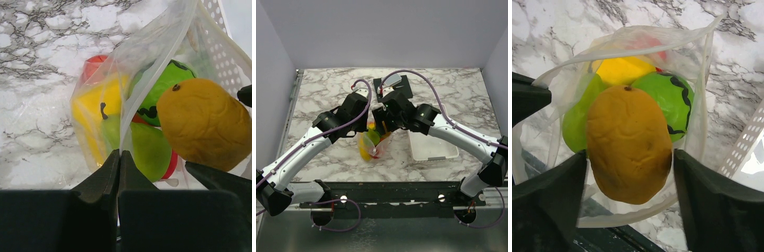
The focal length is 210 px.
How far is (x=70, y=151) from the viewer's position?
0.354 m

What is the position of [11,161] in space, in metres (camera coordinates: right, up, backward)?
(-0.191, -0.060, -0.345)

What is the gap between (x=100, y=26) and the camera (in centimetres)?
34.2

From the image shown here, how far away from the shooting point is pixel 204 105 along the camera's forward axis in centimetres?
13.2

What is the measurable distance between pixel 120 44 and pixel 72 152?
0.660 feet

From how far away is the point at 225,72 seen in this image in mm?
318

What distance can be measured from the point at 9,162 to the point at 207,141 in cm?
33.0

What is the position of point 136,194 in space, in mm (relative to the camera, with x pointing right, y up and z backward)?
(2, -11, -33)

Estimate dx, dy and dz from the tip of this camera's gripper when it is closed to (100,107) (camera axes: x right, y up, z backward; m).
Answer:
(-0.026, 0.042, -0.089)

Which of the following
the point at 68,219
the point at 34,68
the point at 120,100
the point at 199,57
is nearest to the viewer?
the point at 68,219

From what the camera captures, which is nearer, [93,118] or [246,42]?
[93,118]

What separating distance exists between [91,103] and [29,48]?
17.5 cm

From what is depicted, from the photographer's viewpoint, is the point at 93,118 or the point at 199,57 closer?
the point at 93,118

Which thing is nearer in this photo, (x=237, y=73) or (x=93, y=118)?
(x=93, y=118)

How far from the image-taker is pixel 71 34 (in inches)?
13.31

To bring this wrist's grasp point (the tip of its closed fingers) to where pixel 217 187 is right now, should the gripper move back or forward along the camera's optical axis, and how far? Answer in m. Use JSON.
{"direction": "back", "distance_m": 0.040}

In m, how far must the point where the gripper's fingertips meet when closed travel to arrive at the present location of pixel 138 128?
0.077

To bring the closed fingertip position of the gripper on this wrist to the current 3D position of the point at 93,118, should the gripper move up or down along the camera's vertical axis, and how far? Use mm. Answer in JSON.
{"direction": "up", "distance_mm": 30}

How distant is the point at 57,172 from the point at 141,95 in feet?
0.903

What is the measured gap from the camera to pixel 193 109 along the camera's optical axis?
0.440ft

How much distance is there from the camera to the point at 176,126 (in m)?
0.139

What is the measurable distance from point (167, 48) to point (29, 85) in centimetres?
27.5

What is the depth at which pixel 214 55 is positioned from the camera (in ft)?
1.096

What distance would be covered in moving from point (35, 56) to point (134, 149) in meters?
0.242

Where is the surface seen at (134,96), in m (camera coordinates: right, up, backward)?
(0.006, 0.020, -0.137)

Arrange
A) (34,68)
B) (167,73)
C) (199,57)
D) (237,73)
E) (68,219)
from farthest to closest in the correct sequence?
(199,57) → (34,68) → (237,73) → (167,73) → (68,219)

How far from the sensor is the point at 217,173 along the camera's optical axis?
0.116 meters
